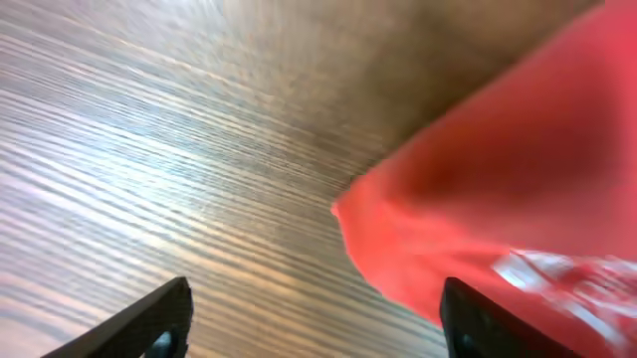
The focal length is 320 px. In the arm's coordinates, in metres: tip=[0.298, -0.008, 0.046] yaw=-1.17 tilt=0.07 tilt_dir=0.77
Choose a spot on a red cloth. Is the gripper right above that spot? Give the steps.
Red cloth: pixel (494, 207)
Going straight down, the gripper lands at: (320, 206)
Gap right in the picture ~ 0.079 m
Gap up in the picture ~ 0.001 m
Picture right, in the arm's axes = (cos(yaw), sin(yaw)) = (cos(-1.17), sin(-1.17)) = (0.390, -0.921)
Picture up, in the arm's axes = (-sin(yaw), cos(yaw)) = (0.921, 0.390)
Move = gap right * picture right + gap up * picture up = 0.079 * (0.390, -0.921) + 0.001 * (0.921, 0.390) = (0.032, -0.072) m
Target = tip + move = (0.298, -0.008) + (0.032, -0.072) = (0.330, -0.080) m
Length of the move = sqrt(0.032**2 + (-0.072)**2) = 0.079 m
Lined up (within 0.02 m)? 0.079 >= 0.02, so no
